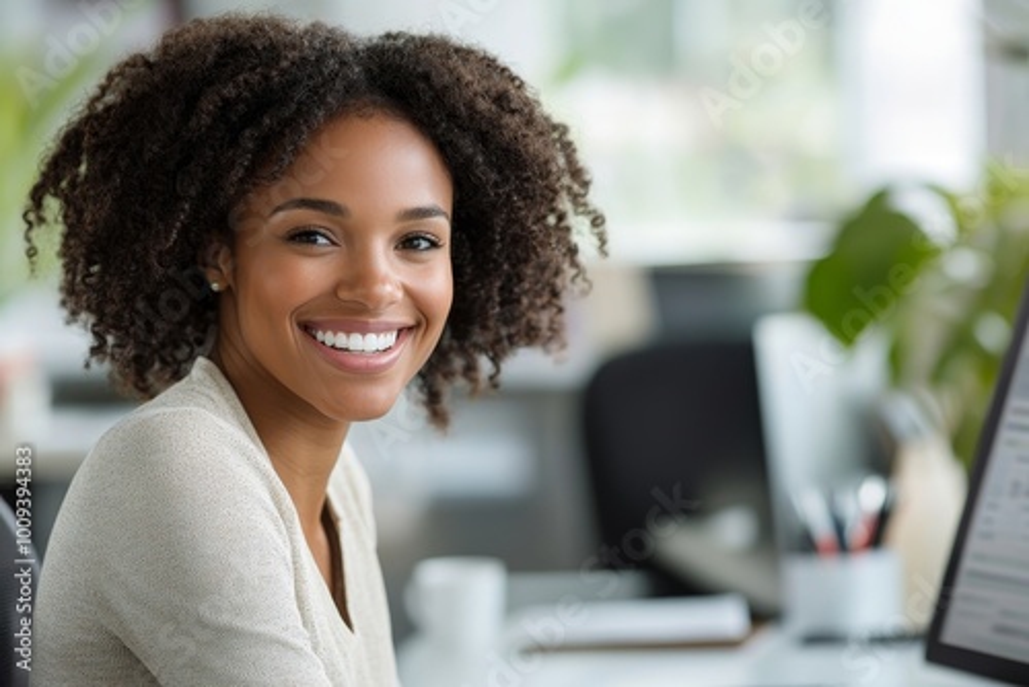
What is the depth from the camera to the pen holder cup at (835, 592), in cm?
274.6
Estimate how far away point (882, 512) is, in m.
2.771
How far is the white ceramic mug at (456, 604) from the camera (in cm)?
277.1
